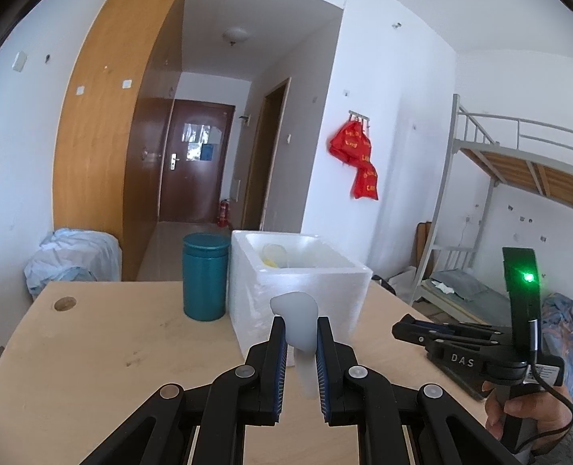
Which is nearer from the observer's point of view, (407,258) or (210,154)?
(407,258)

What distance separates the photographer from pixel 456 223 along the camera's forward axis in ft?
6.785

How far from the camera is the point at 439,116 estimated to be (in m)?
2.021

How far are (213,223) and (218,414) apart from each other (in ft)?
13.581

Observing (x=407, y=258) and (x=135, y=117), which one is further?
(x=407, y=258)

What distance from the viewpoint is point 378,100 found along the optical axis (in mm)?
1703

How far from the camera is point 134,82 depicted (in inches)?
43.94

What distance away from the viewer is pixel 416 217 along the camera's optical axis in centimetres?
225.0

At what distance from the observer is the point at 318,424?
23.0cm

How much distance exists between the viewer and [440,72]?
1.859 metres

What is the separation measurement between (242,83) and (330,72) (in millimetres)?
2621

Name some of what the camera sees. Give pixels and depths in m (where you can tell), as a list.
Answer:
- teal canister (204, 278): 0.393 m
- table (97, 362)

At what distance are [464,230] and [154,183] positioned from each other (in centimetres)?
360.9

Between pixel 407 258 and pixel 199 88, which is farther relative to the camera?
pixel 199 88

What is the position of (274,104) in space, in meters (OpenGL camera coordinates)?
(-0.162, 1.556, -2.702)

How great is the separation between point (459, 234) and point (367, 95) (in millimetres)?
1588

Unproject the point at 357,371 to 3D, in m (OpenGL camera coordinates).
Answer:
(0.023, -0.046, -0.070)

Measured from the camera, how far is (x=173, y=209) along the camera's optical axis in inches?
144.92
